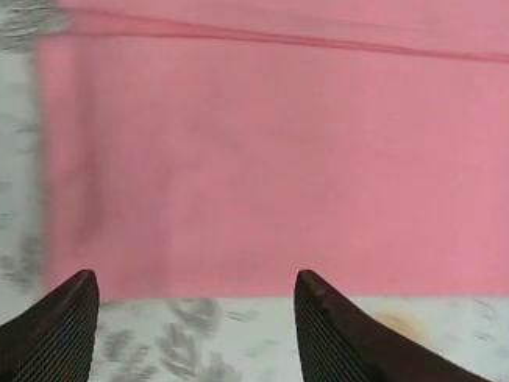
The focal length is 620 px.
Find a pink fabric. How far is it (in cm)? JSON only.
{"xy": [219, 166], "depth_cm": 24.9}
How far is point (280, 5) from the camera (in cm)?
24.2
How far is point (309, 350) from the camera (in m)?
0.133
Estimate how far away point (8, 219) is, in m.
0.235
